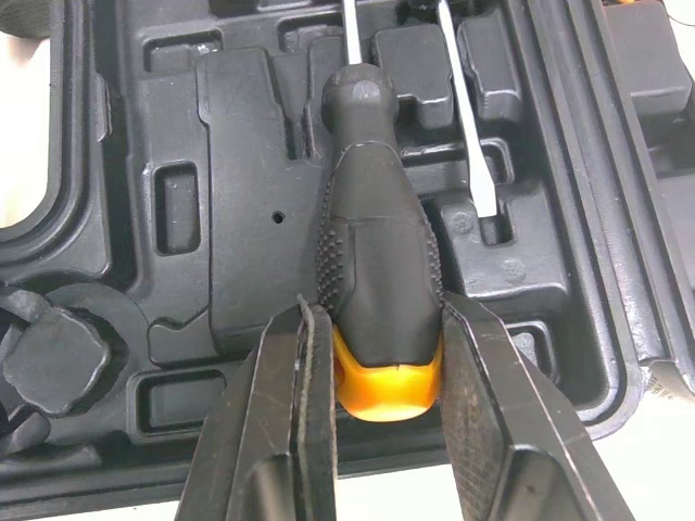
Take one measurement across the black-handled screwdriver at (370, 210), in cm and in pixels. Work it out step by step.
Real span ≈ 2.2 cm
Opposite edges: (324, 211), (423, 209)
Span in the image = sqrt((423 - 324)^2 + (211 - 209)^2) = 99 px
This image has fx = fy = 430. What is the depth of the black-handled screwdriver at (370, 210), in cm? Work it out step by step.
Distance = focal length * real span / span in the image = 430 * 2.2 / 99 = 9.6 cm
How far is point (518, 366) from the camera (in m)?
0.068
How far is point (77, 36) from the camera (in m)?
0.130
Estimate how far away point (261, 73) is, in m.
0.135
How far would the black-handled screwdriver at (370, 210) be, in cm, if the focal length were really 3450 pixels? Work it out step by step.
Distance = focal length * real span / span in the image = 3450 * 2.2 / 99 = 76.7 cm
